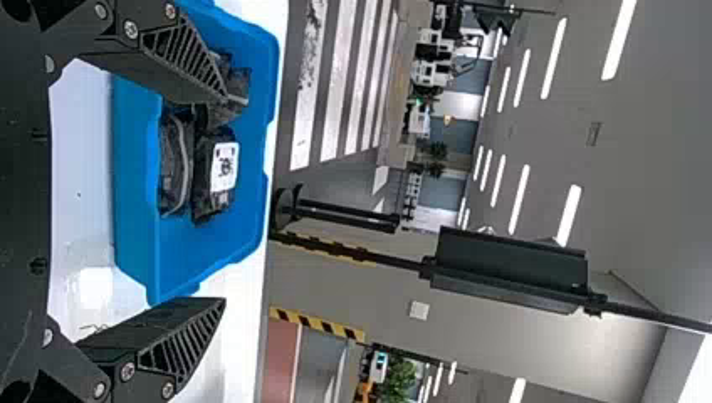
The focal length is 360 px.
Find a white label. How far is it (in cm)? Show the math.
Location: (225, 153)
Opposite edges: (223, 189), (227, 142)
Apparent size = √((227 − 223)² + (189 − 142)²) = 47 px
True size ≈ 6.5 cm
Depth = focal length × true size / apparent size = 360 × 6.5 / 47 = 49.8 cm
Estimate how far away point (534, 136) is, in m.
6.41
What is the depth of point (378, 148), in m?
6.93
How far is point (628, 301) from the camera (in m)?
2.49
